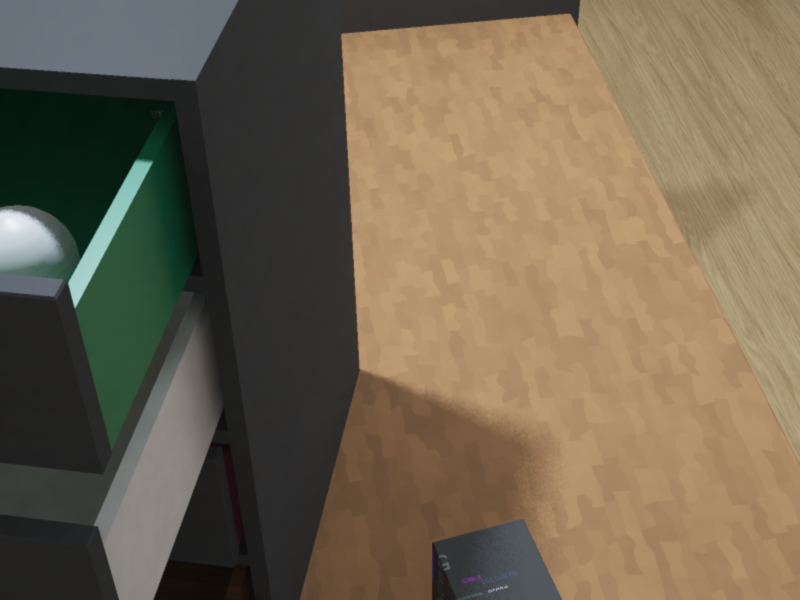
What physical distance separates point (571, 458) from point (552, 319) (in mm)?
167

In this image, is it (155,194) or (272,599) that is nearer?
(155,194)

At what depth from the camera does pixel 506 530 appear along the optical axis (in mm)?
851

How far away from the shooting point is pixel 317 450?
92.2cm

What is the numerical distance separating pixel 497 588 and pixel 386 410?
0.263 m

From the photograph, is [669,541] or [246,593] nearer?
[246,593]

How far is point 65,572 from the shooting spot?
534mm

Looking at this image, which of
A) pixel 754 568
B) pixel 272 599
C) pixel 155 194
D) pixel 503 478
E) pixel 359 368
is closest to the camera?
pixel 155 194

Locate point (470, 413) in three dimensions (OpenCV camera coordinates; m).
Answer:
(0.060, 0.096, 1.044)

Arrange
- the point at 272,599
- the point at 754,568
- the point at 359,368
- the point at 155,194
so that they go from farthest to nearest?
the point at 359,368 > the point at 754,568 > the point at 272,599 > the point at 155,194

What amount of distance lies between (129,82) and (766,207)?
196.5cm

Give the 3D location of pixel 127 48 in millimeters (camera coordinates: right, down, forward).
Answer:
(-126, -116, 573)

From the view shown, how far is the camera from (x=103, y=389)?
525 mm

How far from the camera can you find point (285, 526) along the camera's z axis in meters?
0.832

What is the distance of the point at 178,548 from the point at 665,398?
46.7 cm

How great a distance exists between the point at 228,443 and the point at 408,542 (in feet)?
0.901

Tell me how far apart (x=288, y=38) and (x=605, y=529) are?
461mm

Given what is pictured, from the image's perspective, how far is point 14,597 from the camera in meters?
0.555

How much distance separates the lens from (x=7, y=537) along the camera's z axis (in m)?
0.524

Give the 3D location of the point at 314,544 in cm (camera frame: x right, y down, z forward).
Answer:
(-6.5, 18.7, 94.5)

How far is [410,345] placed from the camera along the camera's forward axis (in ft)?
3.632

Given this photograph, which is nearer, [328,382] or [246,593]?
[246,593]

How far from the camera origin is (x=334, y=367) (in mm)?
960
